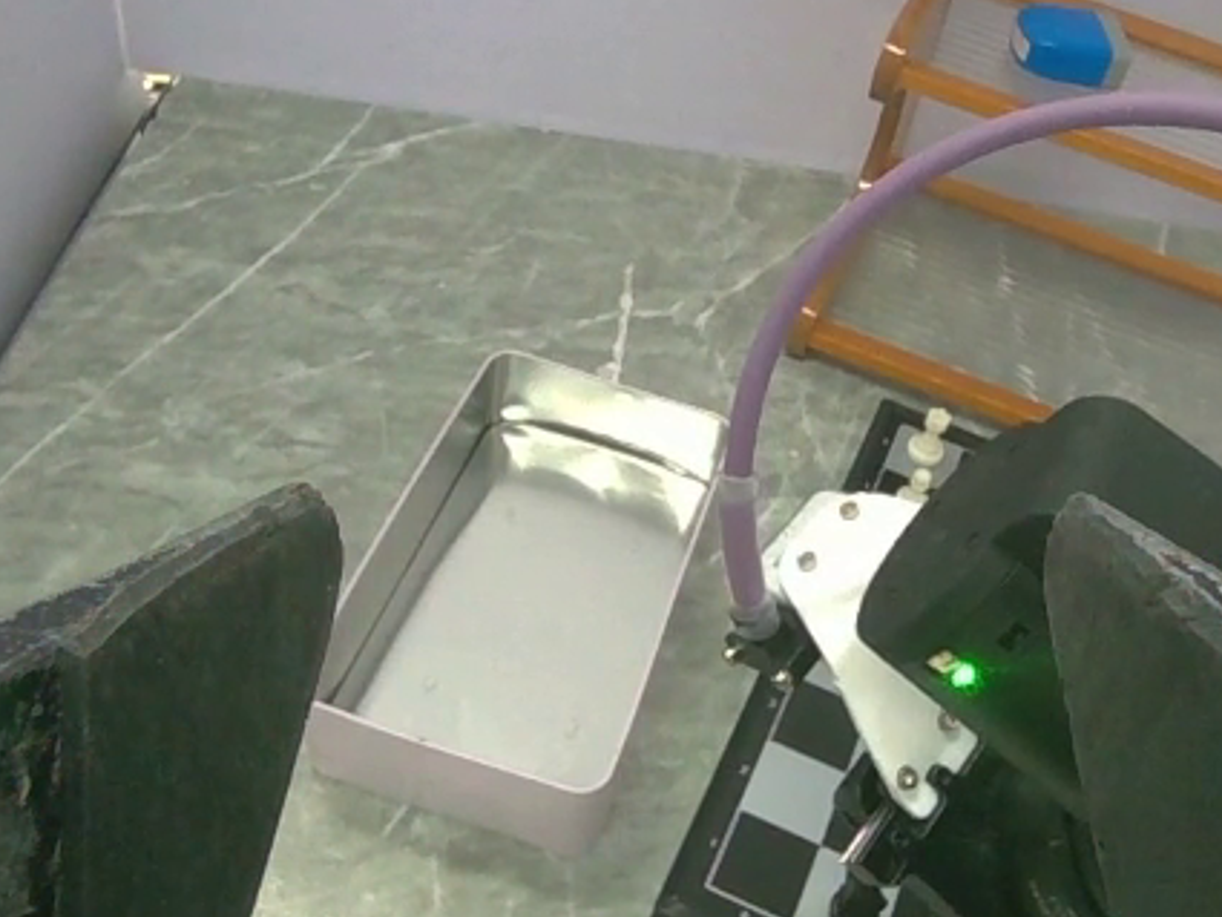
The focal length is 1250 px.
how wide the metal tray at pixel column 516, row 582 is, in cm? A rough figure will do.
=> about 12 centimetres
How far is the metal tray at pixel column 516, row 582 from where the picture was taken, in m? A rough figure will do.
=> about 0.53 metres
